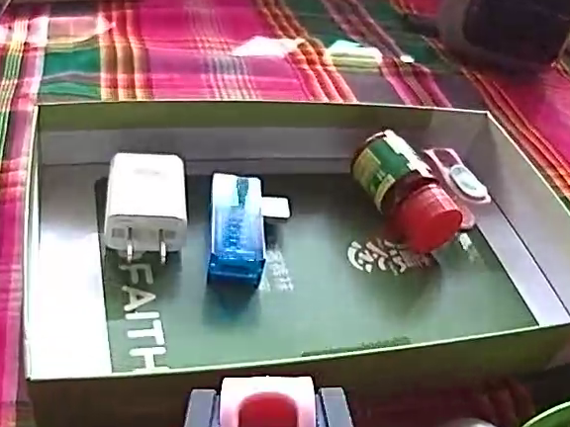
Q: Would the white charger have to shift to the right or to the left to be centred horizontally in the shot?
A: Right.
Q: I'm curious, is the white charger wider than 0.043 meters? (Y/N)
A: N.
